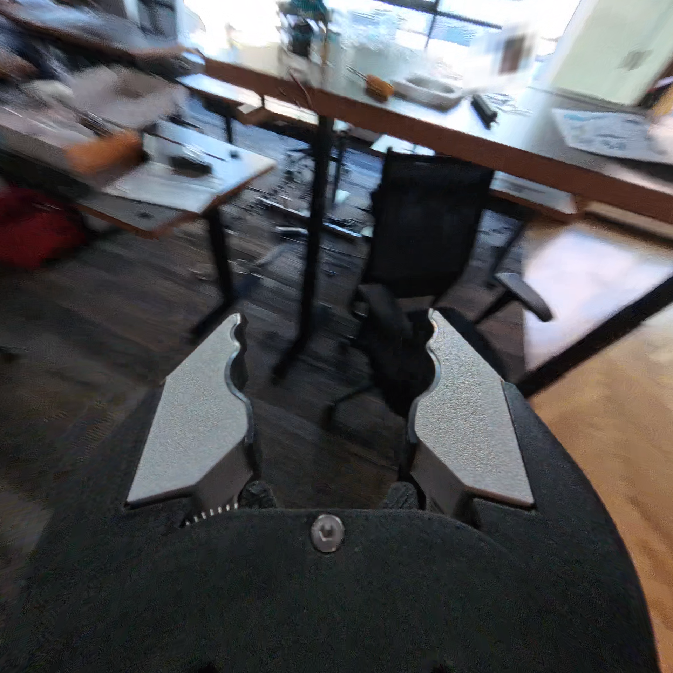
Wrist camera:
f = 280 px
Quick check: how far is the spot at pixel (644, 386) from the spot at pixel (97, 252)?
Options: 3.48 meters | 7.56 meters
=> 3.48 meters
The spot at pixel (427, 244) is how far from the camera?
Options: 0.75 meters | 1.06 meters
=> 1.06 meters
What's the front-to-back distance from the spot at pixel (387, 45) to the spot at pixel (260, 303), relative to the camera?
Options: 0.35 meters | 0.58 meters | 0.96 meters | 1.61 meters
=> 0.96 meters
